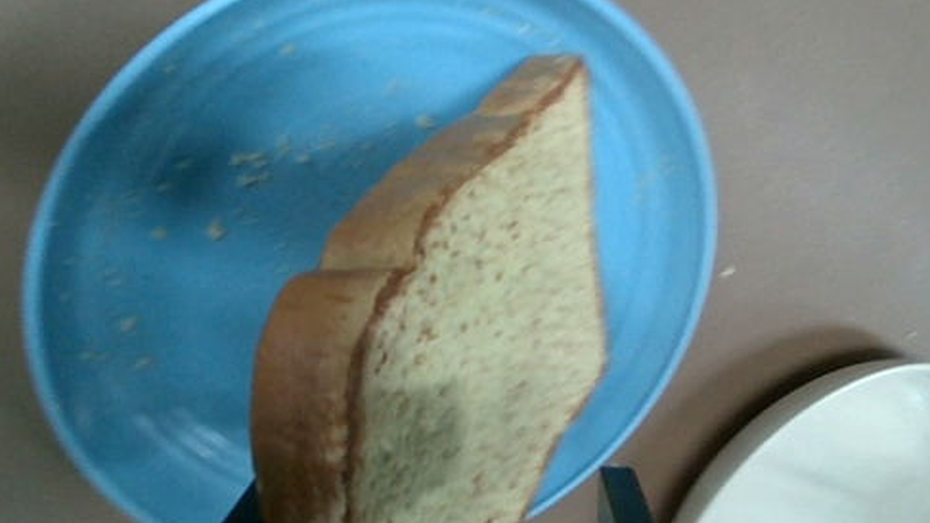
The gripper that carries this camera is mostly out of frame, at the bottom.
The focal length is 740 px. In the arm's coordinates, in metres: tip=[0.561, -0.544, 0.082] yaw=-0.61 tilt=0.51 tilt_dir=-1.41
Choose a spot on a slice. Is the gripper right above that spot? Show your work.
Slice: pixel (452, 386)
Going straight down, the gripper lands at: (447, 499)
Error right in the picture: about 0.004 m
Error up in the picture: about 0.028 m
Picture right, in the arm's axes = (cos(yaw), sin(yaw)) = (cos(-0.61), sin(-0.61)) = (0.820, -0.573)
Picture up, in the arm's axes = (-sin(yaw), cos(yaw)) = (0.573, 0.820)
Move = error right * picture right + error up * picture up = 0.004 * (0.820, -0.573) + 0.028 * (0.573, 0.820) = (0.019, 0.021) m
Goal = tip + move = (0.561, -0.544) + (0.019, 0.021) = (0.580, -0.523) m
Distance to move = sqrt(0.019^2 + 0.021^2) = 0.028 m
Lined up (within 0.02 m)? 0.028 >= 0.02, so no
